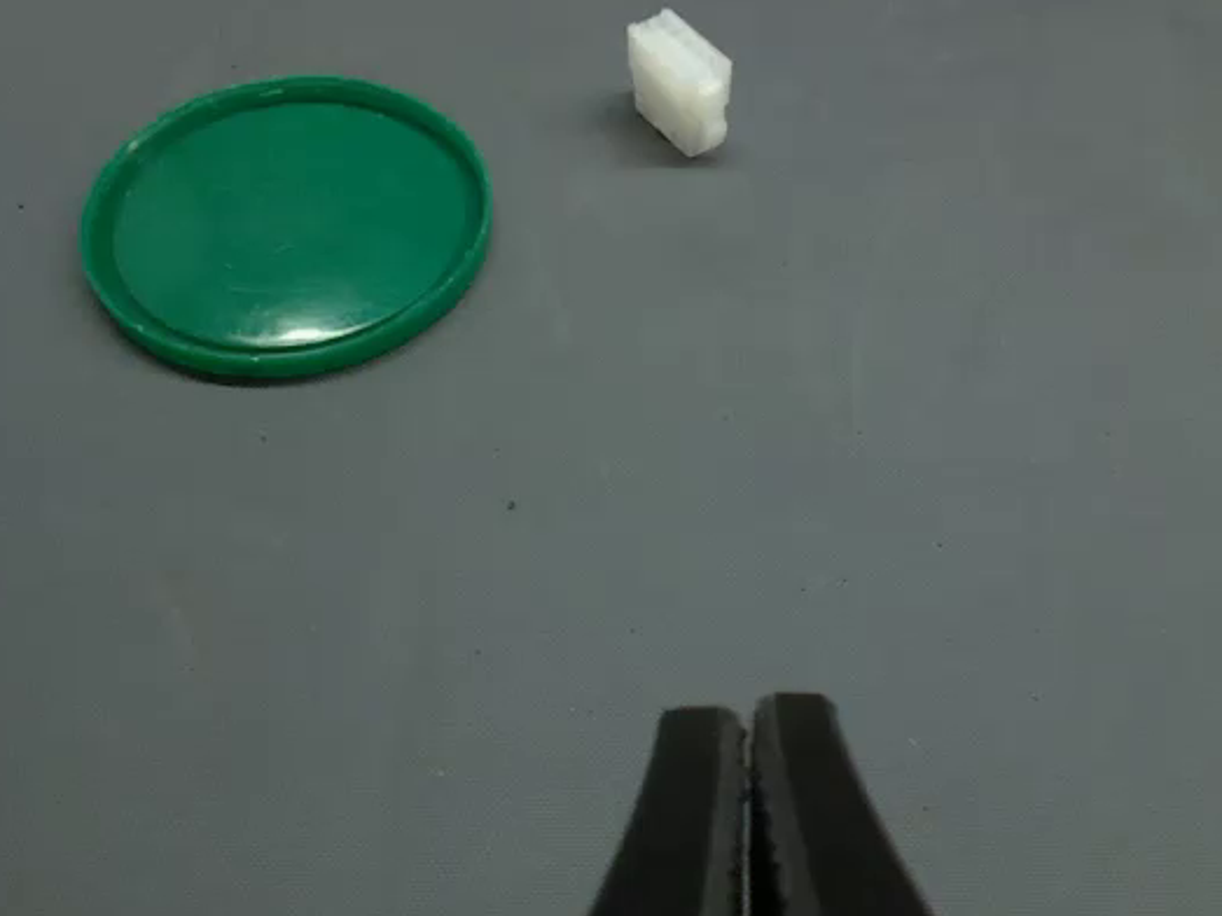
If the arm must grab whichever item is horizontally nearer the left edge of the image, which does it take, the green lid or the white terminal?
The green lid.
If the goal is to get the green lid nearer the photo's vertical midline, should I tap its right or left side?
Left.
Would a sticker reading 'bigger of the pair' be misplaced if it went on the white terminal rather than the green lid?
Yes.
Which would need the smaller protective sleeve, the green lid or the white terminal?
The white terminal.
